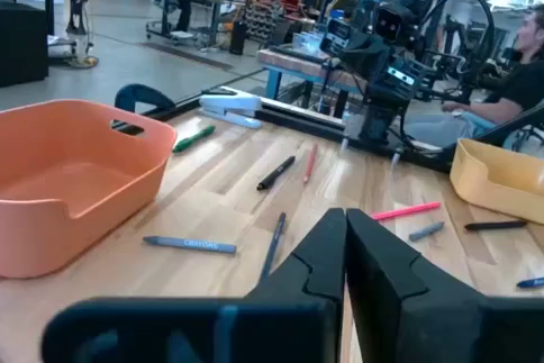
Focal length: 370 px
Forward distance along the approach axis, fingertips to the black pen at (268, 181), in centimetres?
37.6 centimetres
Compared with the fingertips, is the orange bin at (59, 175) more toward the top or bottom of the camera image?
top
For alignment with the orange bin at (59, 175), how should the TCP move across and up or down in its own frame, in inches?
11.7 inches left and 3.7 inches down
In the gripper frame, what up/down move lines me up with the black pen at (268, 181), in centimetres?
14.2 centimetres down
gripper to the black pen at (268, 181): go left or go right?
left
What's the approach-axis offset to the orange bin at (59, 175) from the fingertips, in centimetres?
27.4 centimetres
